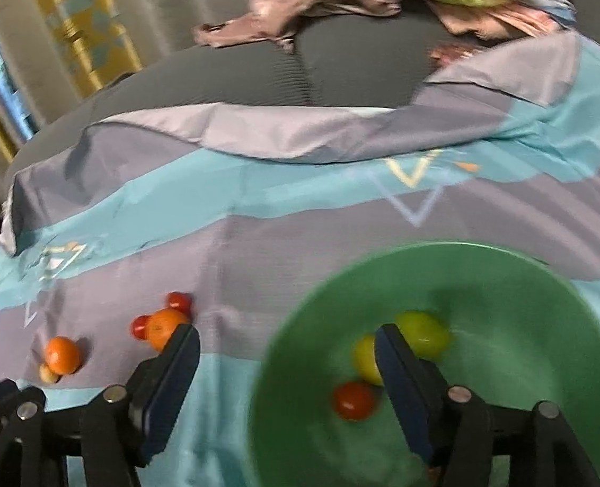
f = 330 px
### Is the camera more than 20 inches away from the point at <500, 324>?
no

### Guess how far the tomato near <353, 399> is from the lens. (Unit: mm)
195

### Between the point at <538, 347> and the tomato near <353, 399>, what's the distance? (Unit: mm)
136

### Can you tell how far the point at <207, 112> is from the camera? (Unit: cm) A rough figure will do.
50

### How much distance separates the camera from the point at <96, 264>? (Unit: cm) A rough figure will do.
38

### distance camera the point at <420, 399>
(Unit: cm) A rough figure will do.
7

